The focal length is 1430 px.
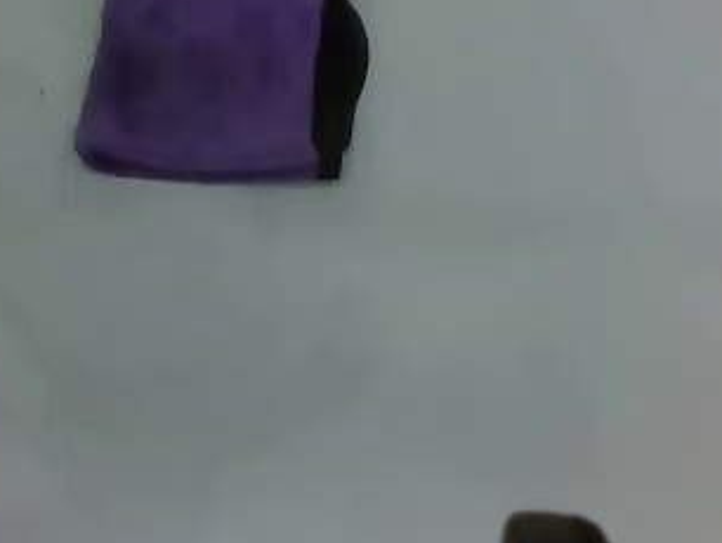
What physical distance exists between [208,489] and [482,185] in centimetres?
16.4

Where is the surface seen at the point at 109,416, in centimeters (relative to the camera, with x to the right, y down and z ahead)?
(-9.1, 5.3, 51.8)

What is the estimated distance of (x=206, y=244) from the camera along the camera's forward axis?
1.824 feet

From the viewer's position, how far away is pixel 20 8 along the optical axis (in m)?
0.61

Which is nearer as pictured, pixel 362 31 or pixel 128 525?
pixel 128 525

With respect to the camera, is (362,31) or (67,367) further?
(362,31)

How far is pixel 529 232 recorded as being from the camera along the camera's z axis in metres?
0.56

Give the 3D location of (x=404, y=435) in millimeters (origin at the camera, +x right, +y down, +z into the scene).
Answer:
(15, 58, 518)

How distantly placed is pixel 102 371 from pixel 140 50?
0.15 m

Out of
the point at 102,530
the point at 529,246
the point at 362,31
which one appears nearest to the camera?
the point at 102,530

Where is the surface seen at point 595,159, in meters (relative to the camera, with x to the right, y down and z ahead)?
(0.092, -0.045, 0.579)

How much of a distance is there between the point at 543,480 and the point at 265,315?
117 mm

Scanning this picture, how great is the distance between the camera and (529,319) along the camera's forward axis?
1.780ft

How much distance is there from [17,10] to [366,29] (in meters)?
0.15

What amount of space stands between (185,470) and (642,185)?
0.21 metres

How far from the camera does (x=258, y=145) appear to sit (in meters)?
0.57

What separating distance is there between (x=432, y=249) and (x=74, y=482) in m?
0.16

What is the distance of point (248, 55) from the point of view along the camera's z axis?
0.59 metres

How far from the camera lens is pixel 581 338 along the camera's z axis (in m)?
0.54

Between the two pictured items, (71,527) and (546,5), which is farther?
(546,5)

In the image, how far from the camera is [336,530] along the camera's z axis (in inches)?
19.64

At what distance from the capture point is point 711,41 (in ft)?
2.00

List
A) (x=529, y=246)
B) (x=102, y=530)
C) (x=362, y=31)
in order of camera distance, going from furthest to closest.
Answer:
1. (x=362, y=31)
2. (x=529, y=246)
3. (x=102, y=530)
